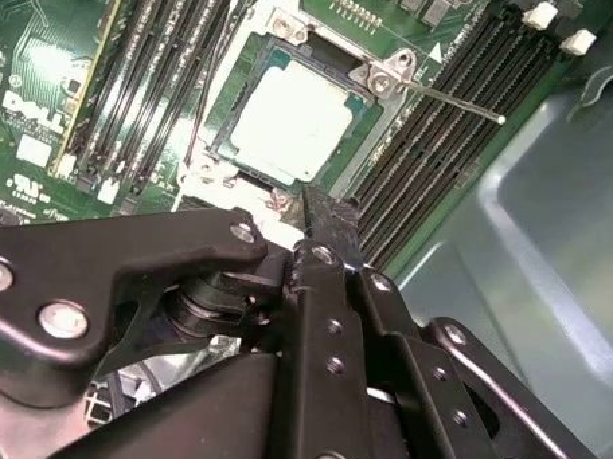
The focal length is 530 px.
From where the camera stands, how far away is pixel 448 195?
0.26 metres

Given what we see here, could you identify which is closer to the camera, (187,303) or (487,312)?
(187,303)

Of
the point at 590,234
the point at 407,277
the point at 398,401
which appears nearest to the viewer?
the point at 398,401

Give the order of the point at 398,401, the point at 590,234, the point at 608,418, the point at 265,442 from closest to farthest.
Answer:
the point at 265,442 < the point at 398,401 < the point at 608,418 < the point at 590,234

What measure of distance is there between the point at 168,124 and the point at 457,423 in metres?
0.18

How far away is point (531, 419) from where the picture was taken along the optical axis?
10.4cm

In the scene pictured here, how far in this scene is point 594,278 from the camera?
0.18 metres

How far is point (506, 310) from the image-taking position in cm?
20.4

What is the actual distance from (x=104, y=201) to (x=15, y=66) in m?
0.07

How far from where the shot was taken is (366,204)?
0.26 m

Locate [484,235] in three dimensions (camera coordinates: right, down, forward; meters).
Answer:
(0.078, 0.003, 0.237)

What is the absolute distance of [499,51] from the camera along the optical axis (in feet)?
0.73

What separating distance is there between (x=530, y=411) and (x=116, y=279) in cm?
8.3

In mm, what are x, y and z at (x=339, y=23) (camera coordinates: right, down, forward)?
(13, -83, 216)

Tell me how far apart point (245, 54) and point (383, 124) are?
2.64 inches

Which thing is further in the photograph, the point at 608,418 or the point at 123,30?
the point at 123,30

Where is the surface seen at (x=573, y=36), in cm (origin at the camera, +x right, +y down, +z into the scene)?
(10.2, -7.4, 20.9)

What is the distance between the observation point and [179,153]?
240mm

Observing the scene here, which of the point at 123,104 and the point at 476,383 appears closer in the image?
the point at 476,383

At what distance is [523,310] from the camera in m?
0.20

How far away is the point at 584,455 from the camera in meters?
0.10

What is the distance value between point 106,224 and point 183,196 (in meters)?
0.15

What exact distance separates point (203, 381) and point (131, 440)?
0.02 meters
